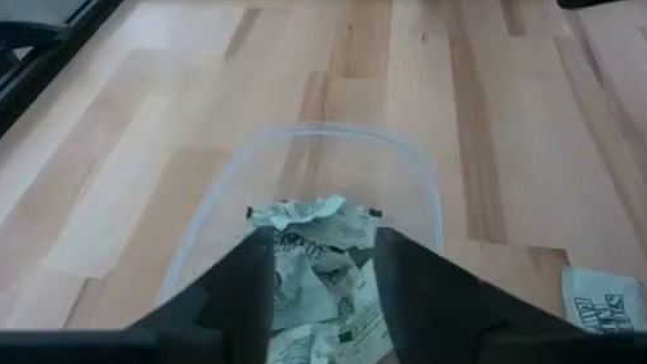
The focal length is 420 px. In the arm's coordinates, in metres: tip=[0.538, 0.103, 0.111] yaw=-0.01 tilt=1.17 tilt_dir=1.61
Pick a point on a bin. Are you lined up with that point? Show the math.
Bin: at (419, 182)
Spot straight below the gripper: (335, 352)
Offset right in the image ≈ 0.054 m
Offset up in the image ≈ 0.099 m
Image right, in the arm's axes = (cos(yaw), sin(yaw)) = (cos(-0.01), sin(-0.01)) = (1.000, -0.010)
Image up, in the arm's axes = (-sin(yaw), cos(yaw)) = (0.010, 1.000)
Move = offset right · image right + offset up · image up = 0.054 · (1.000, -0.010) + 0.099 · (0.010, 1.000) = (0.055, 0.098) m
New position = tip + move = (0.538, 0.103) + (0.055, 0.098) = (0.593, 0.201) m
Length of the move = √(0.055² + 0.098²) = 0.112 m
Lined up (within 0.02 m)? 0.112 ≥ 0.02, so no
